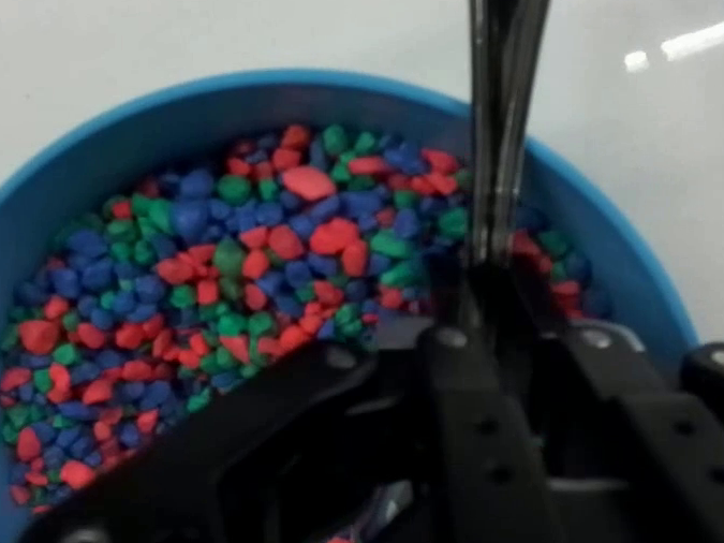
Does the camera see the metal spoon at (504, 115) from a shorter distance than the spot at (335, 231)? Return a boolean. true
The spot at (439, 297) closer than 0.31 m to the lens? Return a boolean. true
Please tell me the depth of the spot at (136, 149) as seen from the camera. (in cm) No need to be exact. 16 cm
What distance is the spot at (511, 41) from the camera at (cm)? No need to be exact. 15 cm
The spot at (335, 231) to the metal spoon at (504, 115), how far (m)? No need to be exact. 0.05 m
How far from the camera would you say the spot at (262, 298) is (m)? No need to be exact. 0.18 m
